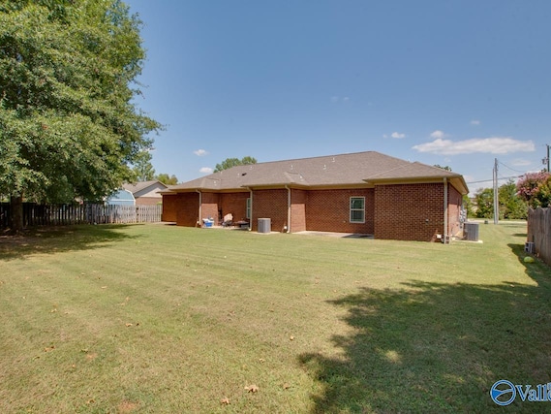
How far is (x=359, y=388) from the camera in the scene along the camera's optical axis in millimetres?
2687

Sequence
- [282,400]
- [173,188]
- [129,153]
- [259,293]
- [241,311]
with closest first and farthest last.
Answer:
1. [282,400]
2. [241,311]
3. [259,293]
4. [129,153]
5. [173,188]

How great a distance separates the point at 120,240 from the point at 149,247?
3.09 m

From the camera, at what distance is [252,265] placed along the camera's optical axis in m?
8.12

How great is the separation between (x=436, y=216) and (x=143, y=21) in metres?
18.5

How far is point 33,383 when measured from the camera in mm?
2773

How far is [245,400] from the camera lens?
2.53 metres

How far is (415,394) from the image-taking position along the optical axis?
8.59 feet

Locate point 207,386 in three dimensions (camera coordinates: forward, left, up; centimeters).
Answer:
(272, 64, -169)

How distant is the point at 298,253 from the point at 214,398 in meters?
7.77

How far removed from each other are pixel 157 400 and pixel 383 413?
192 cm

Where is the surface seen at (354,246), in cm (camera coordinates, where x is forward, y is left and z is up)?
(1191, -327, -164)

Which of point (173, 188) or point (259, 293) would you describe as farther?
point (173, 188)

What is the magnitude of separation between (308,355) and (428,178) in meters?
12.3

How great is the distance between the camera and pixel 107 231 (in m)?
17.9

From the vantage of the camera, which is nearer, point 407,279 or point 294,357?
point 294,357

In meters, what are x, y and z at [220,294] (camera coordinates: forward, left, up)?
(5.49, 1.04, -1.66)

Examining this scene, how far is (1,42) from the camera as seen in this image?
346 inches

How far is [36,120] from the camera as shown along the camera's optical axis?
8.39 metres

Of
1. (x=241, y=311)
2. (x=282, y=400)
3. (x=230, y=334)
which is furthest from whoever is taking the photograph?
(x=241, y=311)

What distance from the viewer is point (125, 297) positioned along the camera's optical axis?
532 cm

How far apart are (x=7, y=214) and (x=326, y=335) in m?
23.1
